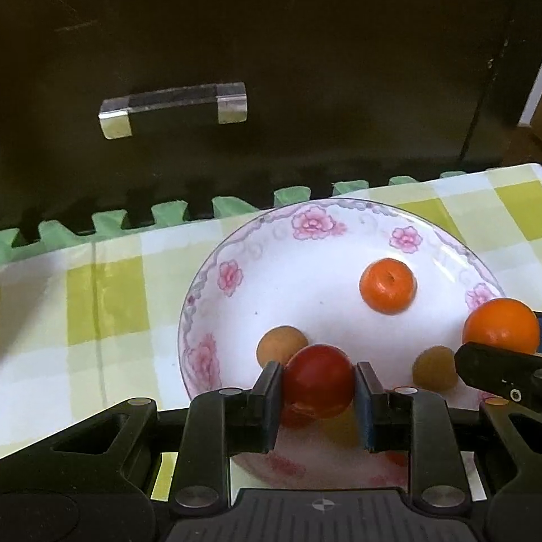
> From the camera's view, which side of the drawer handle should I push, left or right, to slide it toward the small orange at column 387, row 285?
left
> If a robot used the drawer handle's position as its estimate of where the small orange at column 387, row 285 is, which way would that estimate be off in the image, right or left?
left
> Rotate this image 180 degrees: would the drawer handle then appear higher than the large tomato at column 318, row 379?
no
